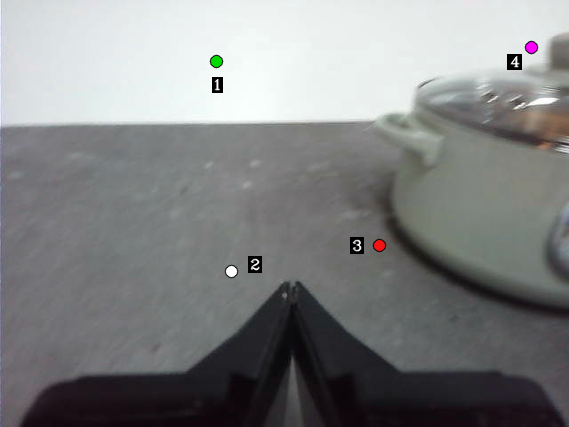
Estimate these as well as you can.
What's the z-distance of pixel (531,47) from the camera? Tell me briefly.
It's about 76.9 cm away.

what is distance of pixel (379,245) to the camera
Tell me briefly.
Approximately 40.0 cm.

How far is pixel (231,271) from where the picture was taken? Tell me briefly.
It's roughly 35.6 cm from the lens.

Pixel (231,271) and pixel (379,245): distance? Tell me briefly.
Roughly 14.8 cm.

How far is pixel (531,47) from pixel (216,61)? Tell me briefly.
59.1 cm or so.

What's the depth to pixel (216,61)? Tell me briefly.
It's roughly 69.8 cm from the lens.

